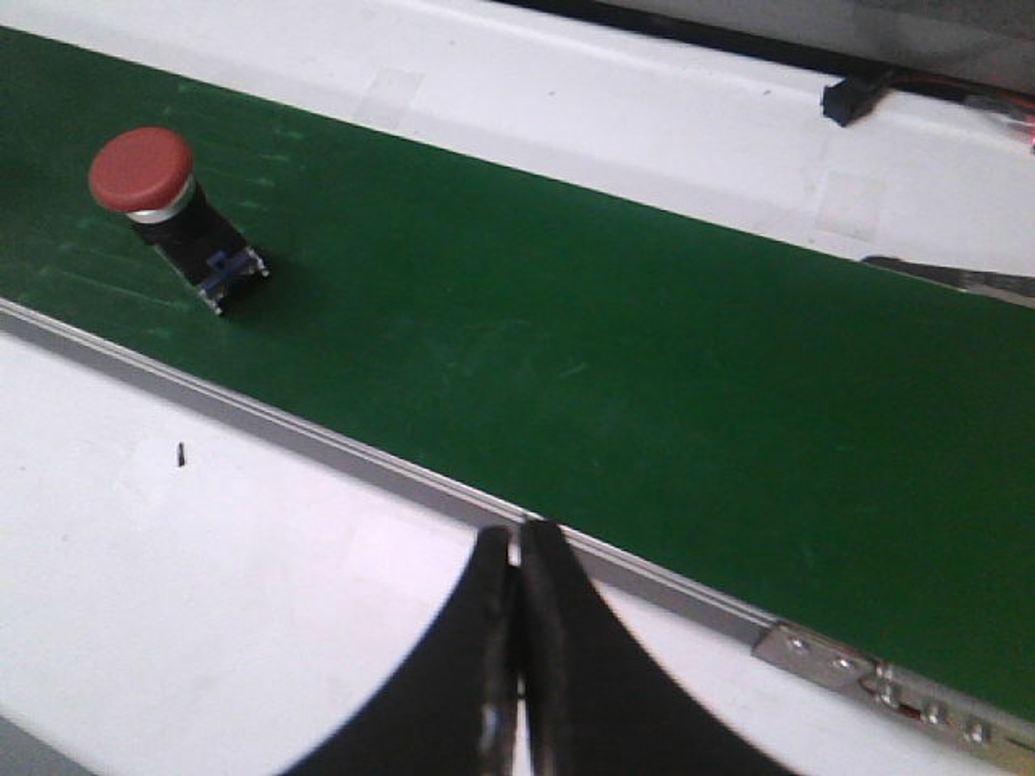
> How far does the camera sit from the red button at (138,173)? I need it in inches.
I'd say 11.5in.
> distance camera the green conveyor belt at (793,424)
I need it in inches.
The camera is 11.8in from the green conveyor belt at (793,424).
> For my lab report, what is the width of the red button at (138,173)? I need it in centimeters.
Close to 3.7cm.
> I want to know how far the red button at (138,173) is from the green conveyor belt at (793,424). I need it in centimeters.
It's about 25.9cm.
